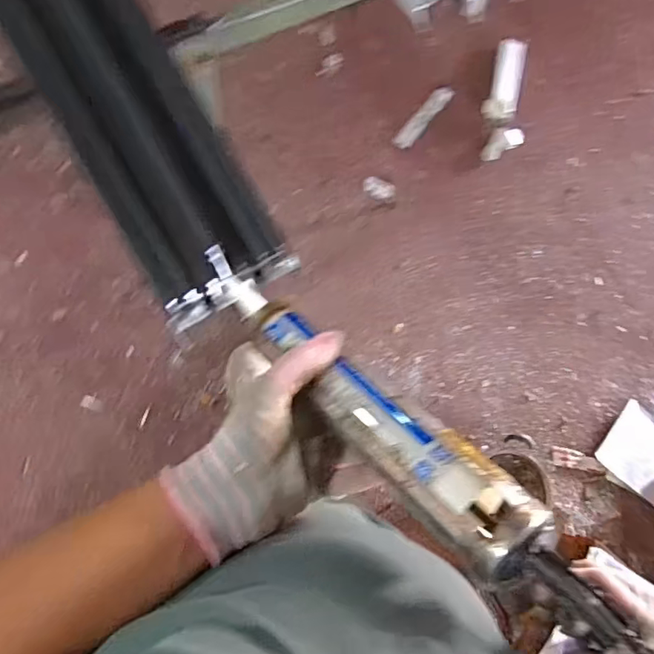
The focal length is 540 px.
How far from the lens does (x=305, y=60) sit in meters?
1.560

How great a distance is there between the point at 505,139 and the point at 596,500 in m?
1.085

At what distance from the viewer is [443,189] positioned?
161.0 cm

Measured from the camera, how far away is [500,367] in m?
1.529

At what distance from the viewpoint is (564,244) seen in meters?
1.585

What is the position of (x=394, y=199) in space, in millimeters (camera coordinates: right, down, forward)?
(191, -357, 1529)

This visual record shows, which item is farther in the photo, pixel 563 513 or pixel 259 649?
pixel 563 513

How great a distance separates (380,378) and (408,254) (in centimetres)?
36.4

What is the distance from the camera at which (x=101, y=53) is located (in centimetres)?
55.1

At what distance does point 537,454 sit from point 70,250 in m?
1.336

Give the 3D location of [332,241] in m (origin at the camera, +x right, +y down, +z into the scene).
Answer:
(0.019, -0.241, 1.553)

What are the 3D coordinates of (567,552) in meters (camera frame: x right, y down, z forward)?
(0.548, 0.513, 1.185)

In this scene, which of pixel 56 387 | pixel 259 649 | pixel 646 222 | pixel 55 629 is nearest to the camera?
pixel 259 649

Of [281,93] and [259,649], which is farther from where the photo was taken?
[281,93]

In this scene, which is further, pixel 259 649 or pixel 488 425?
pixel 488 425

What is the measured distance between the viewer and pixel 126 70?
55.4cm

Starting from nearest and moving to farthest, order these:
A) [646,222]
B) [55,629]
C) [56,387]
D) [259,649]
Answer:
[259,649], [55,629], [56,387], [646,222]

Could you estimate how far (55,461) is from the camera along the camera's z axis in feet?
4.547

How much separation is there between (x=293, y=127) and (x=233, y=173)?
1.049 m

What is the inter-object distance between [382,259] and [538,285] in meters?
0.453

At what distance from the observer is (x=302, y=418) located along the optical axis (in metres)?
0.379

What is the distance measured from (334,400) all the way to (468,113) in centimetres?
149.2

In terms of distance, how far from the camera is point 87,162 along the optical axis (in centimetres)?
55.2
